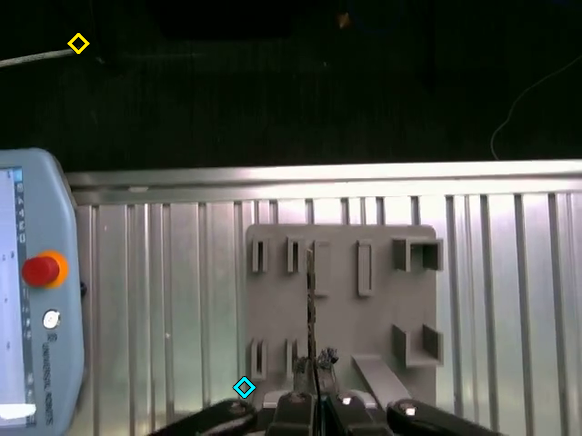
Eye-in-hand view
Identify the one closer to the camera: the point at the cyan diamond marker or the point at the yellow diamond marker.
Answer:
point at the cyan diamond marker
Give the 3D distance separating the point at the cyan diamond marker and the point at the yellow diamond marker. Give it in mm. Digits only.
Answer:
1286
